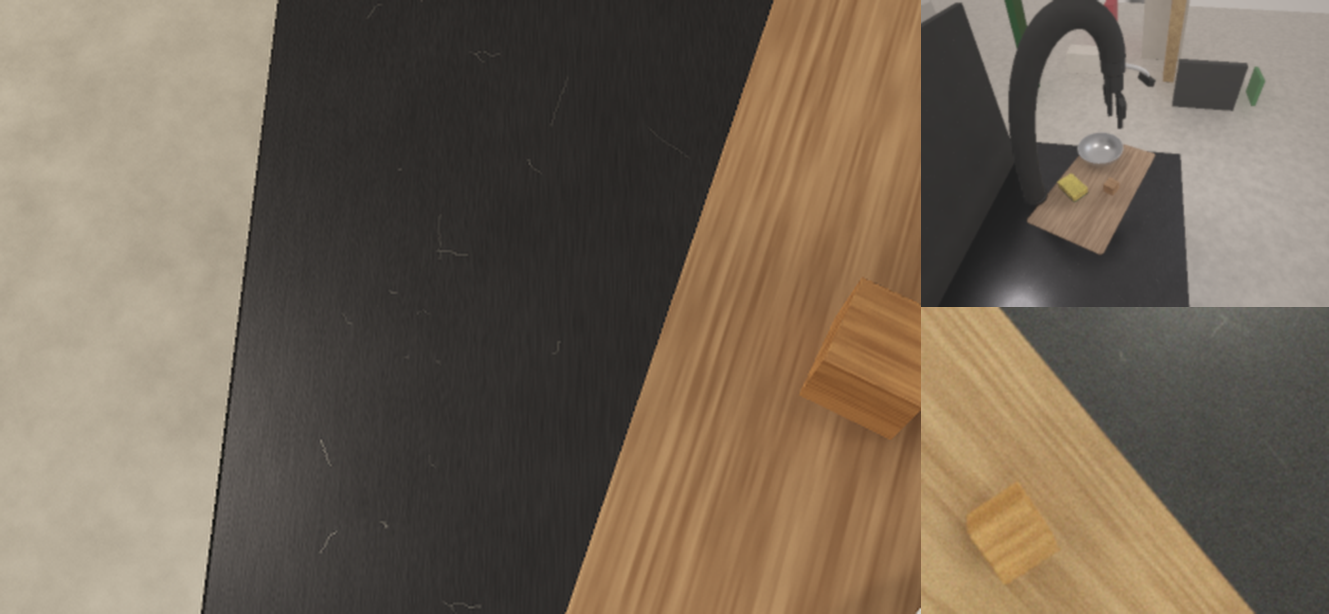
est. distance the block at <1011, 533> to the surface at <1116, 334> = 5.8 in
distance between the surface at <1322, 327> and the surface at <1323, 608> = 8.3 in
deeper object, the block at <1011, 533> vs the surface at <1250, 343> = The surface at <1250, 343>
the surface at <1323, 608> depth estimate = 20.3 in
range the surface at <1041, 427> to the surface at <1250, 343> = 5.9 in
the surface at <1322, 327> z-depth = 18.2 in
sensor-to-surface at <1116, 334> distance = 16.8 in
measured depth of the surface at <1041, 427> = 16.7 in
